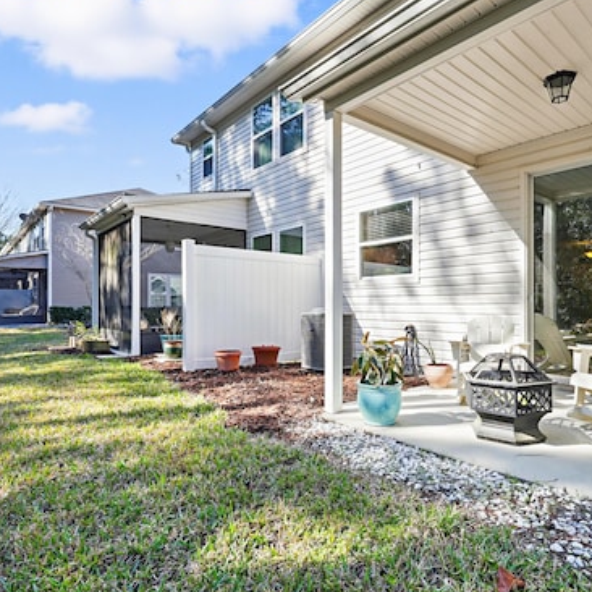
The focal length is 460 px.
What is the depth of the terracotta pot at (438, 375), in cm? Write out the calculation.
Endpoints: (424, 375), (453, 375)
Actual size ≈ 34.1 cm
Apparent size = 453 - 424 = 29 px
Depth = focal length × actual size / apparent size = 460 × 34.1 / 29 = 540.9 cm
